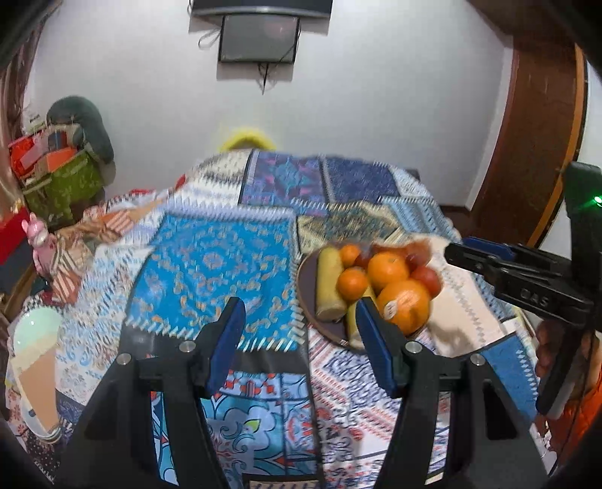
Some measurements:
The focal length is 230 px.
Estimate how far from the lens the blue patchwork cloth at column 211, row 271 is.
30 cm

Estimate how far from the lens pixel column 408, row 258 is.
29 cm

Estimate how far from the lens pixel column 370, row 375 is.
22 cm

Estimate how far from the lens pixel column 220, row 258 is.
32 cm

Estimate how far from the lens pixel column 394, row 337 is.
8 cm

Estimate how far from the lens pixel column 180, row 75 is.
87 cm

